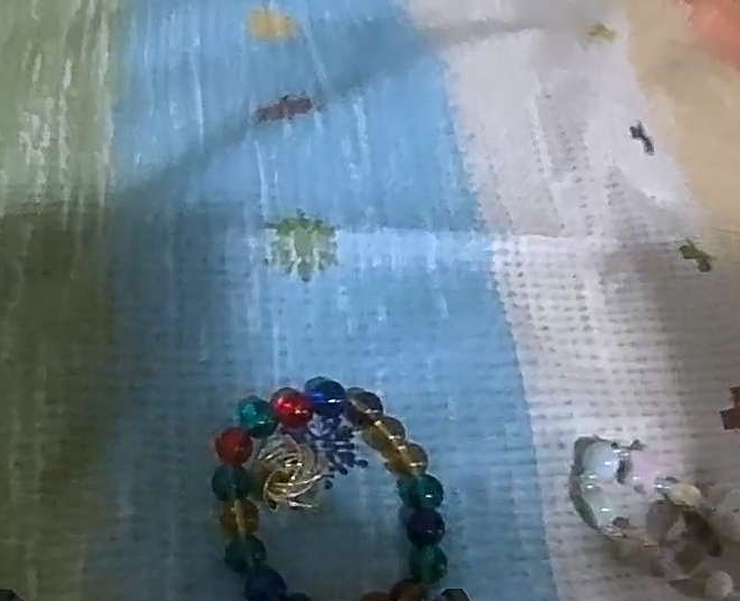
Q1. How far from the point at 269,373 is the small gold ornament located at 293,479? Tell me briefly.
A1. Estimated: 2.9 cm.

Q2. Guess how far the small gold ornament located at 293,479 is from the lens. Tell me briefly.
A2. Roughly 16.7 cm from the viewpoint.

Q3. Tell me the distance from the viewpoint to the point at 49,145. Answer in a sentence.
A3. The camera is 20.5 cm from the point at 49,145.

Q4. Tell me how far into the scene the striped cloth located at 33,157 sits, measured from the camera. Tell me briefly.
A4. 20.1 cm from the camera.

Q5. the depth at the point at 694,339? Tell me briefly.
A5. Somewhere near 21.9 cm.

